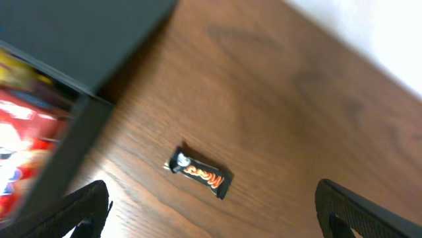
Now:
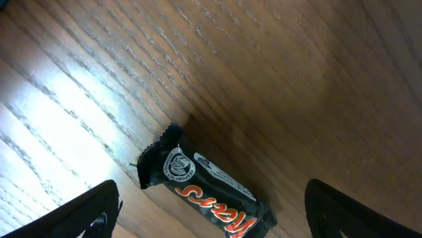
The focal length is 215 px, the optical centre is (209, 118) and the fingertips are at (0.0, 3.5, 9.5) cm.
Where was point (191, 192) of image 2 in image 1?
[190, 169]
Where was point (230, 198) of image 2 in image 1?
[206, 168]
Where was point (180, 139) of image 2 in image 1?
[181, 151]
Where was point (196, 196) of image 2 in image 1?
[193, 170]
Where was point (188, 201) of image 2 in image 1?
[190, 175]
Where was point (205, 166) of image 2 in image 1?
[194, 160]
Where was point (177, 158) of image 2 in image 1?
[181, 158]
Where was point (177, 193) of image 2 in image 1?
[185, 172]
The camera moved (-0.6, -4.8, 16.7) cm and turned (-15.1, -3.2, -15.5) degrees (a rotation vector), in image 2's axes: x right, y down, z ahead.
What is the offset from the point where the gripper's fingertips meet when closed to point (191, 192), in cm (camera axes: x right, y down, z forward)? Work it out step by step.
Match in image 1: (190, 169)
Lens distortion: small
Corrected for the turn = (190, 169) rotated by (15.1, 3.2, 15.5) degrees = (197, 107)
Parallax in y = 107 - 192 = -85 px
Pixels from centre = 107 - 118 = -11 px
Depth = (focal length × move down - pixels from centre × move ahead) / parallax = (215 × (-4.8) - (-11) × 16.7) / (-85) = (-1032 - (-183.7)) / (-85) = -848.3 / (-85) = 10.0 cm
Right of the camera = (x - centre x) × depth / focal length = (191 - 209) × 10.0 / 215 = -0.8 cm
Down from the camera = (y - centre y) × depth / focal length = (192 - 118) × 10.0 / 215 = 3.4 cm
Offset = (right, down, depth) - fingertips = (-0.8, 3.4, 10.0) - (0.0, 3.5, 9.5) = (-0.8, -0.1, 0.5) cm
Between the fingers? yes
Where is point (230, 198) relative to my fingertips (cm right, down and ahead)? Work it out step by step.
Match in image 1: (206, 168)
Lens distortion: small
Corrected for the turn = (206, 168) rotated by (15.1, 3.2, 15.5) degrees = (212, 110)
Parallax in y = 110 - 198 = -88 px
Pixels from centre = 110 - 118 = -8 px
Depth = (focal length × move down - pixels from centre × move ahead) / parallax = (215 × (-4.8) - (-8) × 16.7) / (-88) = (-1032 - (-133.6)) / (-88) = -898.4 / (-88) = 10.2 cm
Right of the camera = (x - centre x) × depth / focal length = (230 - 209) × 10.2 / 215 = 1.0 cm
Down from the camera = (y - centre y) × depth / focal length = (198 - 118) × 10.2 / 215 = 3.8 cm
Offset = (right, down, depth) - fingertips = (1.0, 3.8, 10.2) - (0.0, 3.5, 9.5) = (1.0, 0.3, 0.7) cm
Between the fingers? maybe
